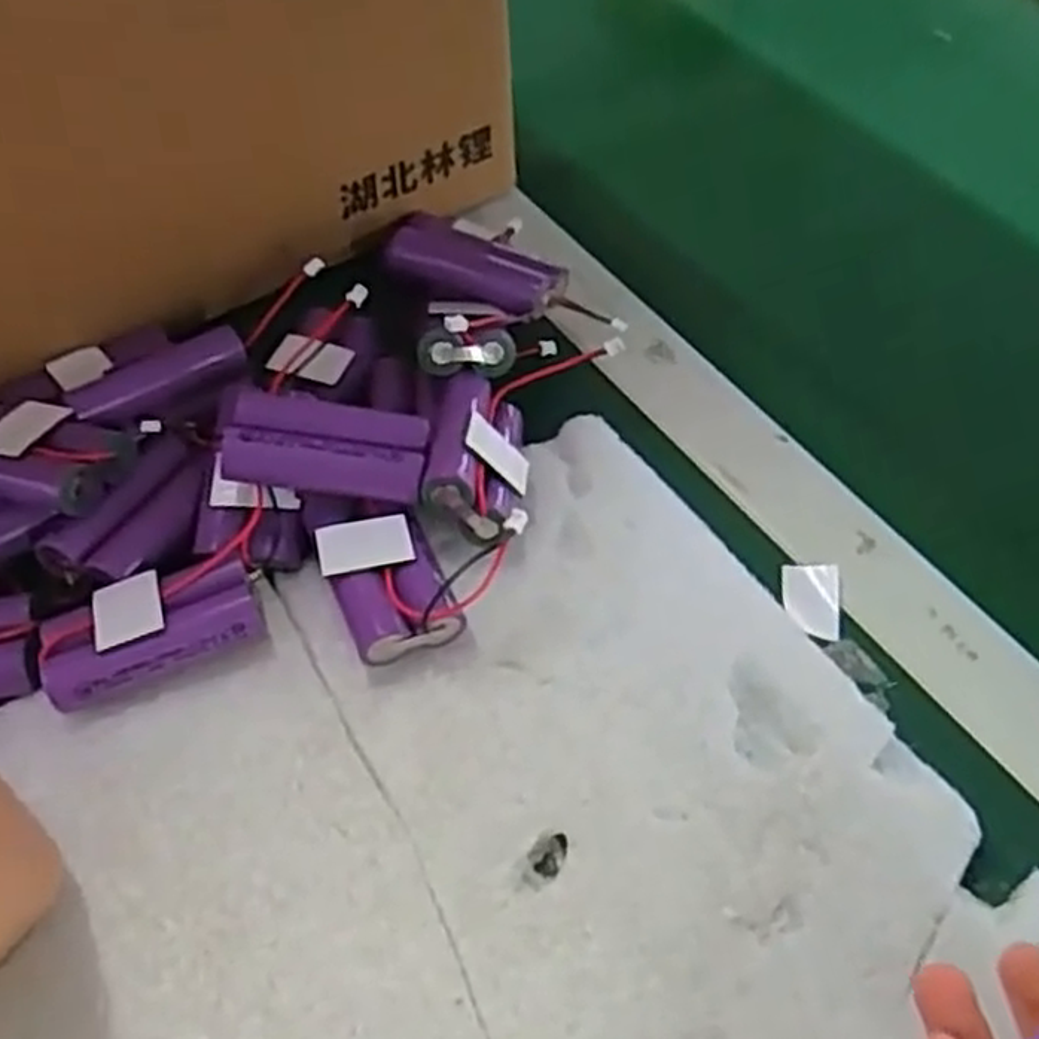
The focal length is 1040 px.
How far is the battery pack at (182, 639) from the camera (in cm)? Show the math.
Endpoints: (39, 673), (261, 604)
Physical size ≈ 7.5 cm
Size in the image = √((261 - 39)² + (673 - 604)²) = 232 px
Distance from the camera = focal length · physical size / size in the image = 1040 · 7.5 / 232 = 33.6 cm
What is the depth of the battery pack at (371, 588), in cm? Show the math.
Endpoints: (319, 496), (391, 663)
Physical size ≈ 6.2 cm
Size in the image = √((391 - 319)² + (663 - 496)²) = 182 px
Distance from the camera = focal length · physical size / size in the image = 1040 · 6.2 / 182 = 35.4 cm
